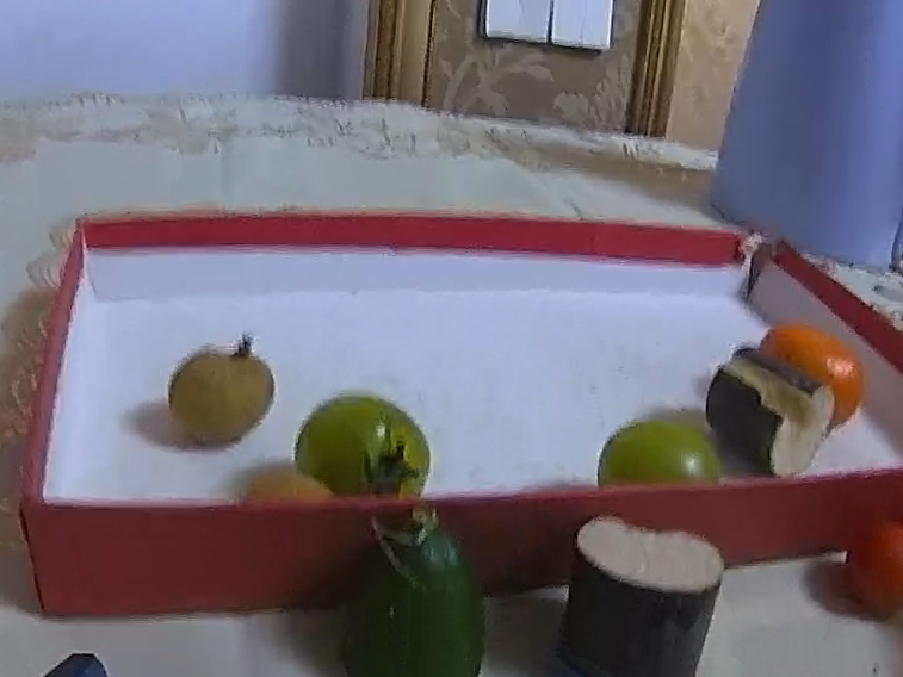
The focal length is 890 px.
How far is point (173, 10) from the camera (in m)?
0.892
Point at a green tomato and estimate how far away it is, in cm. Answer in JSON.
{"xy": [362, 445], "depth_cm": 21.0}
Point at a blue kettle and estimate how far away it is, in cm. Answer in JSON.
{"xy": [826, 159], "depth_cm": 47.1}
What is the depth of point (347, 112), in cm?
67.0
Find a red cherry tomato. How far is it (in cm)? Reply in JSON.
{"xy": [885, 567], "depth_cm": 20.6}
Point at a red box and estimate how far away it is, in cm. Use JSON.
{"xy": [521, 336], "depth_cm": 33.5}
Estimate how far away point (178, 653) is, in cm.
18.9
